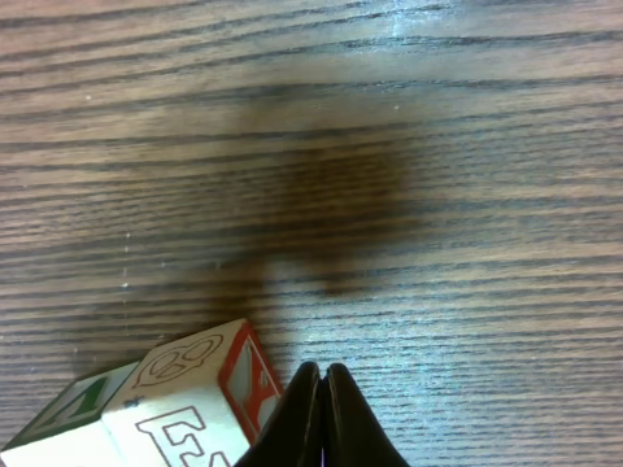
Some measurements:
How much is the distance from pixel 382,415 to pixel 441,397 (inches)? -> Roughly 0.7 in
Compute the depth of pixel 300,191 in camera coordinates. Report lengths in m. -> Roughly 0.109 m
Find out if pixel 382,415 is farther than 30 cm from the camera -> No
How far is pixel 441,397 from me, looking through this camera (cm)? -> Roughly 12.2 cm
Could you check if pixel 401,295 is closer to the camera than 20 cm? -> Yes
